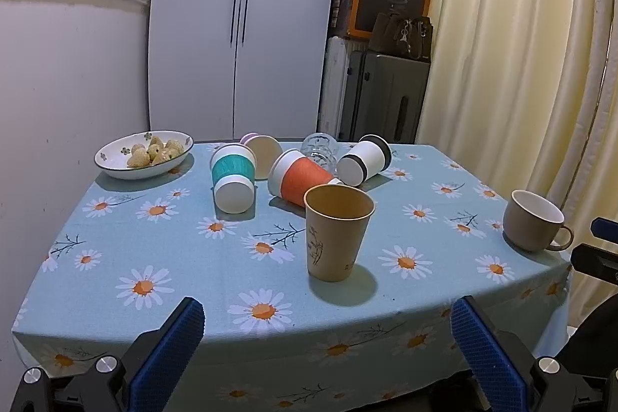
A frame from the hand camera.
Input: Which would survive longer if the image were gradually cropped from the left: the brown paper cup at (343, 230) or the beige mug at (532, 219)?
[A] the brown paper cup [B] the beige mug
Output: B
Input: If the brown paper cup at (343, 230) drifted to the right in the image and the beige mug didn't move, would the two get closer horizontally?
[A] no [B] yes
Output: B
